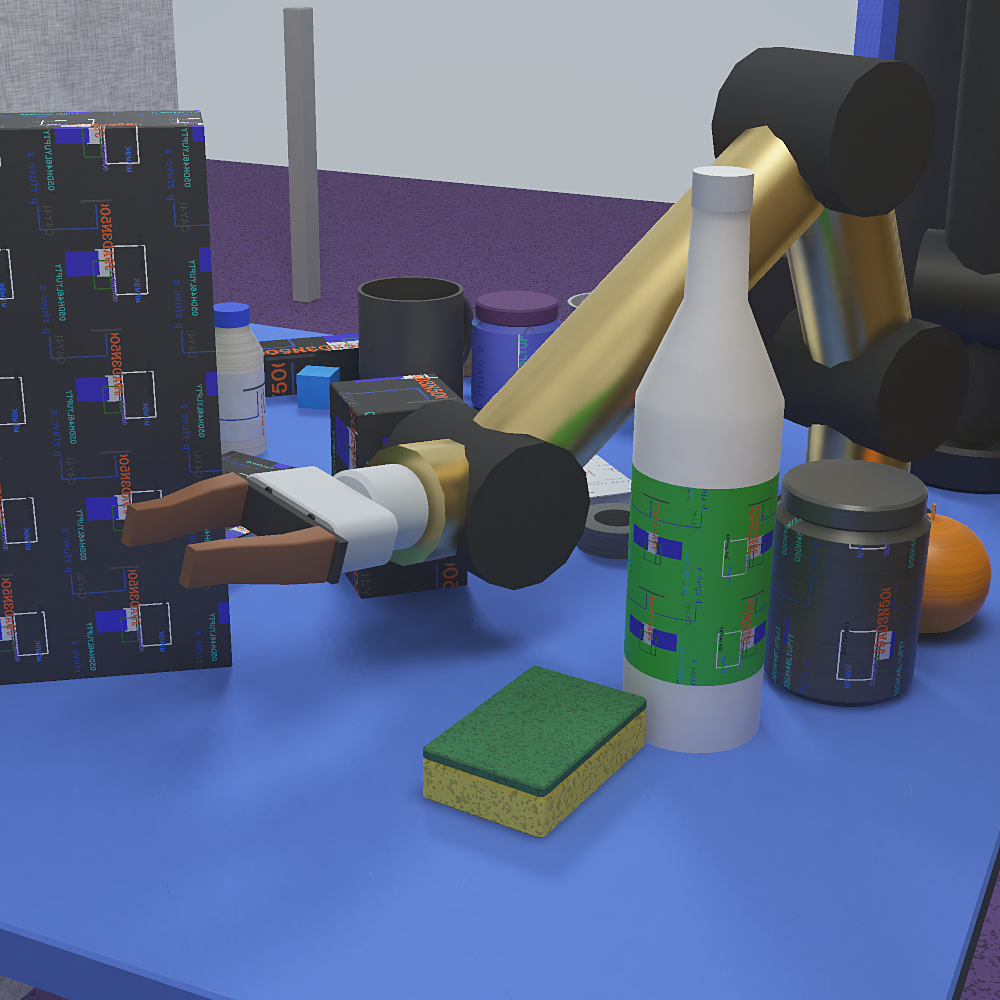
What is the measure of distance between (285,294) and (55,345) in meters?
3.62

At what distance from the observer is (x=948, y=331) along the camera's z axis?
101.9 cm

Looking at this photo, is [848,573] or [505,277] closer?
[848,573]

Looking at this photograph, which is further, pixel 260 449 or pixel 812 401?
pixel 260 449

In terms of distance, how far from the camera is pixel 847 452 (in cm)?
104.5

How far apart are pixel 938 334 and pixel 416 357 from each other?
483 millimetres

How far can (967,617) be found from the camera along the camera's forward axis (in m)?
0.98

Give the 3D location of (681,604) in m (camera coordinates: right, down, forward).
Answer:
(0.093, 0.054, 0.829)

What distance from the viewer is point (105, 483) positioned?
890mm

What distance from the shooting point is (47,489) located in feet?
2.90

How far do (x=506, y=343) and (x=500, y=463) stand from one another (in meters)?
0.47

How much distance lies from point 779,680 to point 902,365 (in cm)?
22.3

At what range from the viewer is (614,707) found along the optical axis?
0.84 m

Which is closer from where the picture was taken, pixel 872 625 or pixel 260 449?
pixel 872 625

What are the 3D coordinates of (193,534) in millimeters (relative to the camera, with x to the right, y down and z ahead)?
(-173, 19, 911)

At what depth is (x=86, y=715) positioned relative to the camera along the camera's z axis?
34.97 inches

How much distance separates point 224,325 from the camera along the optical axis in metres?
1.25

